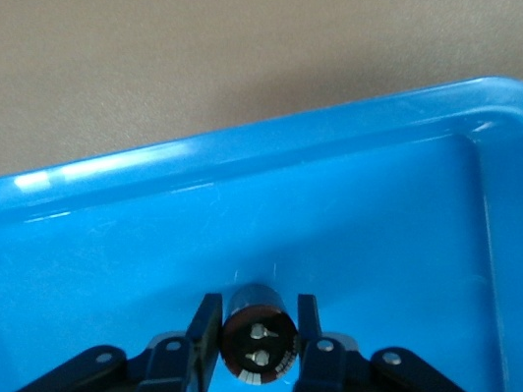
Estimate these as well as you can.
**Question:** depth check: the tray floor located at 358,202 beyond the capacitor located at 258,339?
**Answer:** yes

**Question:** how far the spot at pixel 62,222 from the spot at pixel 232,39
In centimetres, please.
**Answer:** 12.2 centimetres

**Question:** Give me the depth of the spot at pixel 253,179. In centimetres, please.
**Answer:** It's 18.7 centimetres away.

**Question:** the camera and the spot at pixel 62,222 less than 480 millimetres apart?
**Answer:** yes

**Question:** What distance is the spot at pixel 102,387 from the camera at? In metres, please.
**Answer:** I'd say 0.107 metres.

